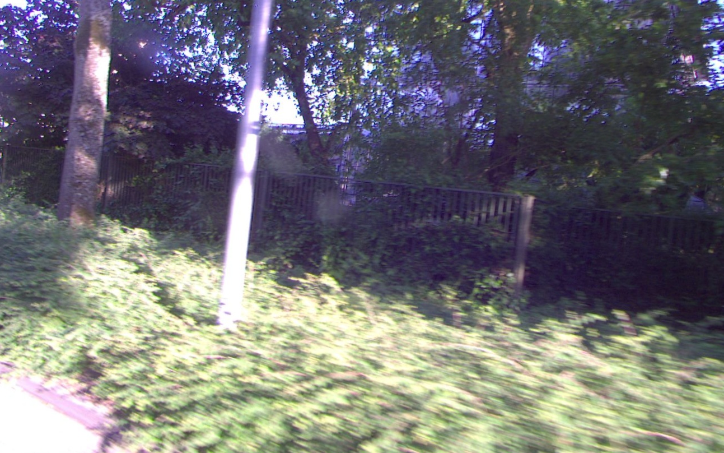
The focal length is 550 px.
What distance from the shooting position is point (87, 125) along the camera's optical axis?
6.77 meters

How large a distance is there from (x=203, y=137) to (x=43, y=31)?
239 inches

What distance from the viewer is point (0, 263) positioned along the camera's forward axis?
209 inches

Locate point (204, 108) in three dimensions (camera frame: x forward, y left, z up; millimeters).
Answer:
(14505, 4067, 2943)

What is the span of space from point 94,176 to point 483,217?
16.9 feet

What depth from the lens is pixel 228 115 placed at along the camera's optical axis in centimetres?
1345

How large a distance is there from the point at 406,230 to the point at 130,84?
1139cm

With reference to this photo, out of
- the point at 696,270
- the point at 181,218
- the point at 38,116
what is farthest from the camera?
the point at 38,116

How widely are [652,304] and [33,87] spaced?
652 inches

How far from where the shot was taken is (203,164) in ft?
38.3

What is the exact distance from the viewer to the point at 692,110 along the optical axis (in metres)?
7.28

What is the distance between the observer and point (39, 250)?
4930 millimetres

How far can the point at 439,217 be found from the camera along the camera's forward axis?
30.1 feet

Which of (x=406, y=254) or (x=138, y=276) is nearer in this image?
(x=138, y=276)

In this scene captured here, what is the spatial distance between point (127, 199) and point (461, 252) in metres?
9.00

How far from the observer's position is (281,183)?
1055 cm

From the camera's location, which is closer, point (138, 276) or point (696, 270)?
point (138, 276)

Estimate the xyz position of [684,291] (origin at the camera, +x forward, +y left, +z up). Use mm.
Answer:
(8033, -4841, -937)

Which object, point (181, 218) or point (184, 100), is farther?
point (184, 100)

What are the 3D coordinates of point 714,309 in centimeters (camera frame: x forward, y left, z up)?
(820, -540, -123)

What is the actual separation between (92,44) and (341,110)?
8.15m

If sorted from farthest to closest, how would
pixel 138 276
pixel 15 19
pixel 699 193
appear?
pixel 15 19 → pixel 699 193 → pixel 138 276

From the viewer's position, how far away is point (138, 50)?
1466cm
